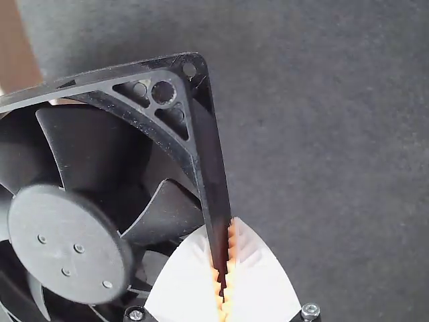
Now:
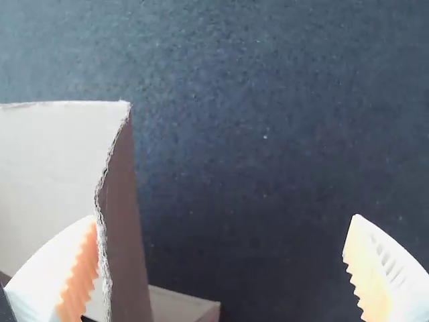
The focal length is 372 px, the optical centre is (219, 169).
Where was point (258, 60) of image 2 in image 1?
out of view
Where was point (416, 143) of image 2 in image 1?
out of view
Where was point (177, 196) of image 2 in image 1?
[71, 34]
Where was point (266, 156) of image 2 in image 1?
out of view
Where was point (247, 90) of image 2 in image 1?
out of view
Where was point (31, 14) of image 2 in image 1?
out of view
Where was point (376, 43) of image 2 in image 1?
out of view
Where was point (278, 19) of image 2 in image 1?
out of view
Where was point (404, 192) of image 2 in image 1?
out of view
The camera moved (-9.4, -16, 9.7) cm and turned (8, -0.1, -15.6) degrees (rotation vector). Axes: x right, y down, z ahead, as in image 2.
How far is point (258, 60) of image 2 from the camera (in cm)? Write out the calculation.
Same point in image 1: out of view, so can't triangulate
Depth by eye ≈ 26.7 cm
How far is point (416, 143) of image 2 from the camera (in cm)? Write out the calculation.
Same point in image 1: out of view, so can't triangulate
Depth by eye ≈ 22.5 cm
